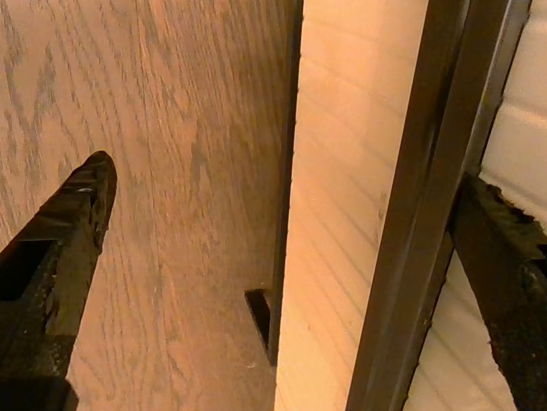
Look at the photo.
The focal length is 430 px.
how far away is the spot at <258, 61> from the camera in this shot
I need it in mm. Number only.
393
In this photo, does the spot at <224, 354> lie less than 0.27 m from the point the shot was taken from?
No
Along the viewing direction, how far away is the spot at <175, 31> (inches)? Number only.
14
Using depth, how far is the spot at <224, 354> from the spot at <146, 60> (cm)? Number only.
36
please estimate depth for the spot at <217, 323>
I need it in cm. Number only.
51
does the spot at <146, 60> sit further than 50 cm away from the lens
No
